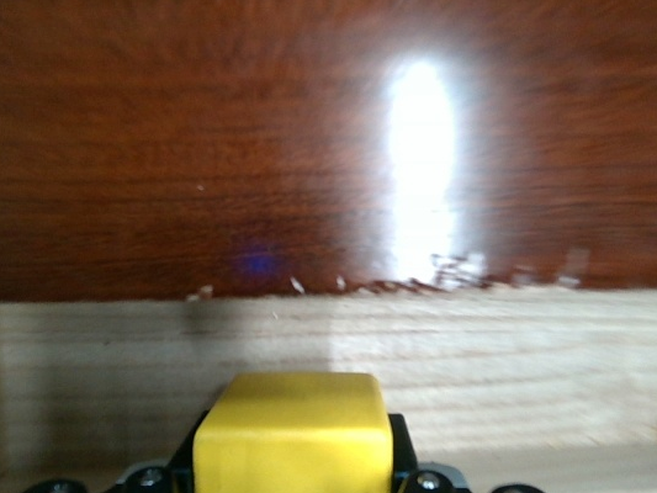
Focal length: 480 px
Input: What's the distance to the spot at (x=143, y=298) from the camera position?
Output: 0.107 metres
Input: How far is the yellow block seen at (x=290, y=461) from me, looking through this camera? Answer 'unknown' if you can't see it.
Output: 0.116 metres
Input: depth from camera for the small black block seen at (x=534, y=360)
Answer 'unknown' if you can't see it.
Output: unknown
